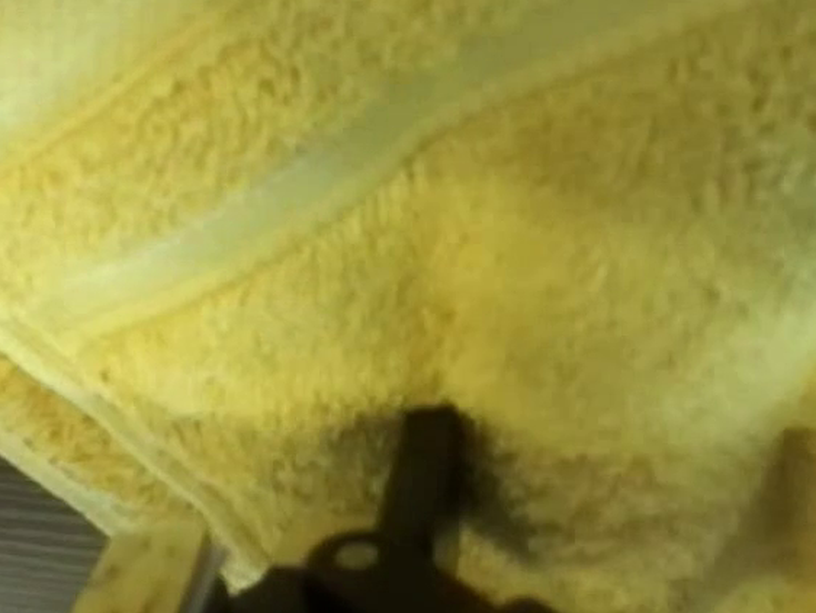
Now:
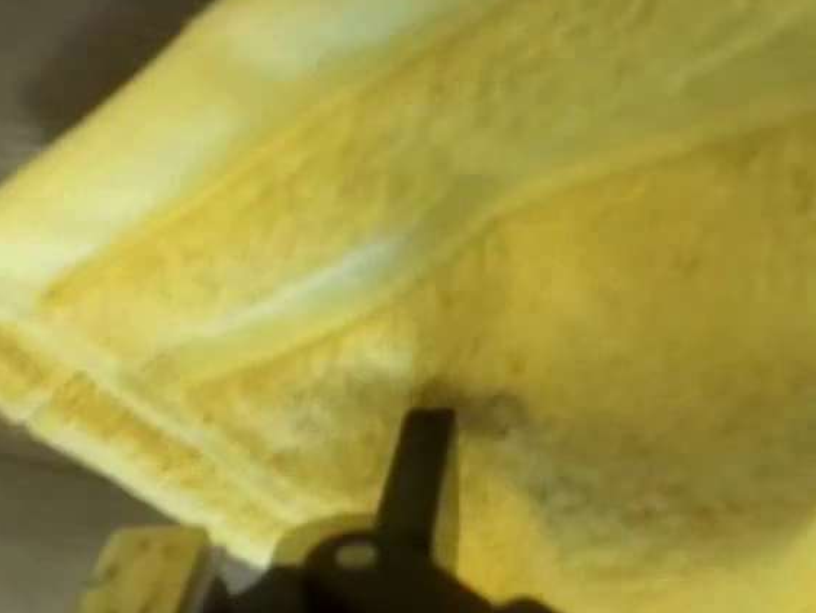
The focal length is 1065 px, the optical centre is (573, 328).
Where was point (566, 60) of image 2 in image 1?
moved
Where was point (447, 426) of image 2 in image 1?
moved
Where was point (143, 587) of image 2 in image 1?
on the gripper
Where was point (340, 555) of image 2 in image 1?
on the gripper
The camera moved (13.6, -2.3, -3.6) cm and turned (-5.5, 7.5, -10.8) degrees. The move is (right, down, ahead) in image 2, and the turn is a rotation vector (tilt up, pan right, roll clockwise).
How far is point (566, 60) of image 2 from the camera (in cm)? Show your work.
Match in image 1: it moved, so can't triangulate
Depth ≈ 12.1 cm
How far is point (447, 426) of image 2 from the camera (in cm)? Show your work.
Match in image 1: it moved, so can't triangulate
Depth ≈ 14.3 cm
